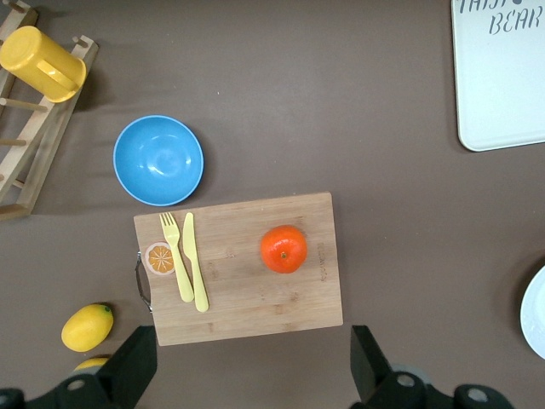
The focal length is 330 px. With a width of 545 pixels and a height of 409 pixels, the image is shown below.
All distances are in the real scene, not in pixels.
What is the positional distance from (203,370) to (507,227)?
0.59 m

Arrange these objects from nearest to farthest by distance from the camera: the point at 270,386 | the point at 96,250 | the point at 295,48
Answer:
the point at 295,48 → the point at 96,250 → the point at 270,386

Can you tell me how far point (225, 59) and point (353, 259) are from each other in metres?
0.39

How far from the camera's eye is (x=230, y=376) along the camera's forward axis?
0.60 metres

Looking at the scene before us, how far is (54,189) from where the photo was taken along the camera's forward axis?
54.7cm

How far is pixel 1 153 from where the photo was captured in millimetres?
537

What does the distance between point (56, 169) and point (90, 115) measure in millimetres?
107

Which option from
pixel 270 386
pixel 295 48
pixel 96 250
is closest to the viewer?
pixel 295 48

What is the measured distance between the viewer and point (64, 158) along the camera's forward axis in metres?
0.54

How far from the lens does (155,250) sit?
0.55m

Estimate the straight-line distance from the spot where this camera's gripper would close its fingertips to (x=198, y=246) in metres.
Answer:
0.41

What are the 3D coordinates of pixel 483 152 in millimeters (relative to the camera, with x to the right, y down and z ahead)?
(347, -94, 546)

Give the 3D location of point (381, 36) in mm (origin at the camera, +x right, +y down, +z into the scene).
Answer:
(169, -272, 518)

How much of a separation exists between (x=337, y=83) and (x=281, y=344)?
45.9 cm

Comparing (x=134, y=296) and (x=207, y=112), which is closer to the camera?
(x=207, y=112)

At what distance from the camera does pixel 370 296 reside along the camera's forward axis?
582 mm

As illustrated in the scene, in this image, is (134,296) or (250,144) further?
(134,296)

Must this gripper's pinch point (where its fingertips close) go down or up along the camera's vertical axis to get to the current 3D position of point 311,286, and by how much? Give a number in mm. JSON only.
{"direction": "down", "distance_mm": 72}

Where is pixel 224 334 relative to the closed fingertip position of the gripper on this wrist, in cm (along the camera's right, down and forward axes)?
(-7.9, 15.9, 41.2)

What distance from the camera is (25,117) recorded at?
532 millimetres

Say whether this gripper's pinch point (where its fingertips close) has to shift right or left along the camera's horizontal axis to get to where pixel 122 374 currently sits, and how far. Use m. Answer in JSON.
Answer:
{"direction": "left", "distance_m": 0.045}

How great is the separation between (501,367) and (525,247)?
0.23 metres

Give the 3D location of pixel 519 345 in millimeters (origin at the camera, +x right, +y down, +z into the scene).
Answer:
(448, 251, 599)

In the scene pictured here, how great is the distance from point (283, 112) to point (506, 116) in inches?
14.39

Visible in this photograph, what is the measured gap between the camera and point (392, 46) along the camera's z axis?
0.52m

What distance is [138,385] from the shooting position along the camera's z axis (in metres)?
0.13

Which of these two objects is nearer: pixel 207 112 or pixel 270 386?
pixel 207 112
